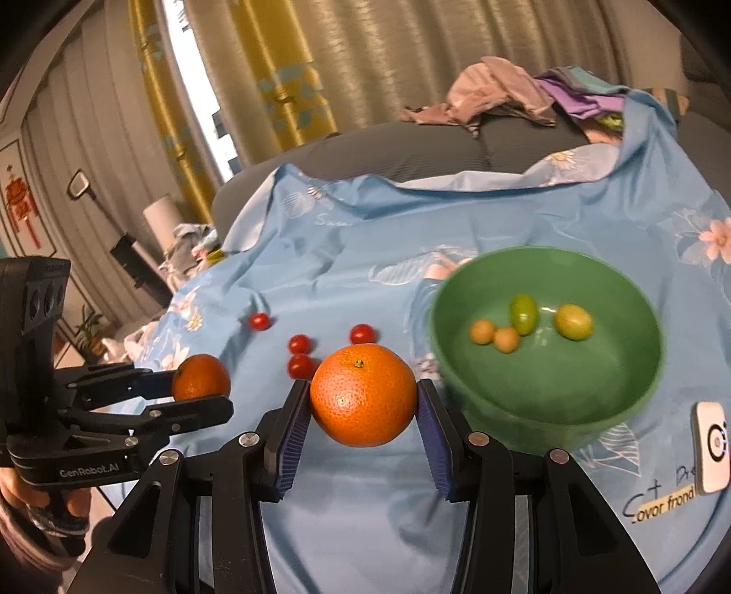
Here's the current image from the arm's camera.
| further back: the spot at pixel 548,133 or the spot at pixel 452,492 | the spot at pixel 548,133 |
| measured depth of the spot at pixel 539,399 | 20.6cm |
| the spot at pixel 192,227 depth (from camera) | 77.5cm |
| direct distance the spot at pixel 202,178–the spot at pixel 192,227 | 44.2cm |
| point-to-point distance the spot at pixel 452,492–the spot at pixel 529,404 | 18.9cm |
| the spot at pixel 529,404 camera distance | 20.6cm |
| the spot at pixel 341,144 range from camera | 60.2cm |
